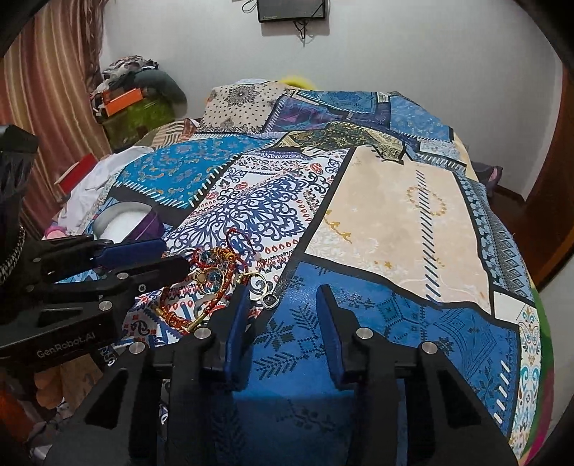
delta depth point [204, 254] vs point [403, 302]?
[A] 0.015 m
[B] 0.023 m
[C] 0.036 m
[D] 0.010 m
[C] 0.036 m
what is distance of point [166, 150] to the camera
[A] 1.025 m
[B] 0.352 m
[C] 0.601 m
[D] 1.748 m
[B] 0.352 m
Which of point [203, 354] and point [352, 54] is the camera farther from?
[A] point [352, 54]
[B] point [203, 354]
[A] point [352, 54]
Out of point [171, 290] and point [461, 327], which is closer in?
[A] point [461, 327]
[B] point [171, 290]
[A] point [461, 327]
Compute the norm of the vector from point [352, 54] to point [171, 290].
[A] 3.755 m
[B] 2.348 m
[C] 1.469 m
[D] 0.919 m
[C] 1.469 m
